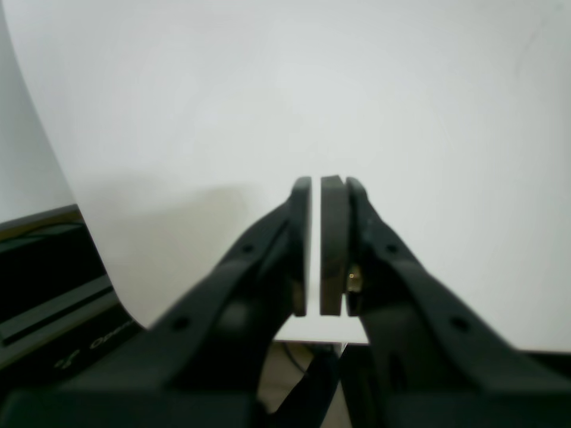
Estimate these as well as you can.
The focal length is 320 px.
How far from the camera would you say pixel (524,40) is?
Answer: The depth of pixel (524,40) is 123 mm.
How far away does pixel (52,330) sit from the point where this was shot?
Answer: Seen from the camera, pixel (52,330) lies at a depth of 870 mm.
depth from camera for pixel (435,312)
Answer: The estimated depth of pixel (435,312) from the camera is 62 mm.
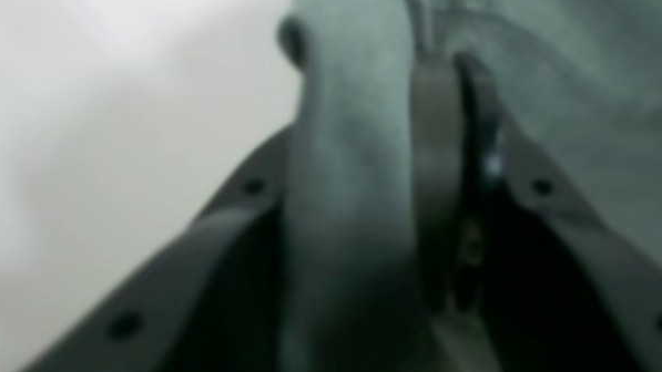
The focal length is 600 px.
How far from the camera would you say pixel (185,75) is?
Answer: The depth of pixel (185,75) is 199 mm.
How far away does pixel (116,330) sit from the point where this was shot?
Answer: Seen from the camera, pixel (116,330) lies at a depth of 69 mm.
depth from camera for pixel (82,38)
Answer: The estimated depth of pixel (82,38) from the camera is 212 mm.
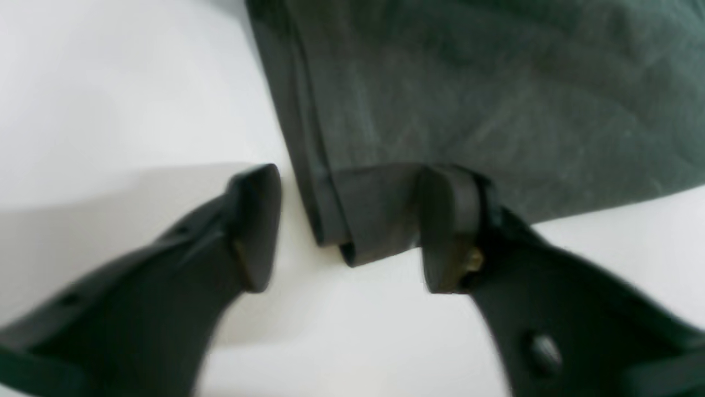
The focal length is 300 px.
How far from the camera would you say pixel (369,281) is?
Answer: The depth of pixel (369,281) is 133 mm.
How far away does pixel (25,30) sit from the point where this was shot?
Answer: Seen from the camera, pixel (25,30) lies at a depth of 107 mm.
depth from camera for pixel (477,344)
Answer: The estimated depth of pixel (477,344) from the camera is 141 mm.
